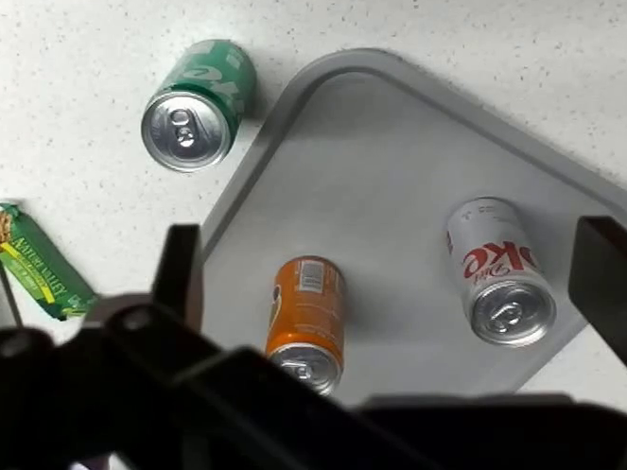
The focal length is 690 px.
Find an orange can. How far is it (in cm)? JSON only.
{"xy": [308, 305], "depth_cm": 52.2}
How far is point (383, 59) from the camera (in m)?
0.472
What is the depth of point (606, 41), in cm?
46.2
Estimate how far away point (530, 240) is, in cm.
53.7
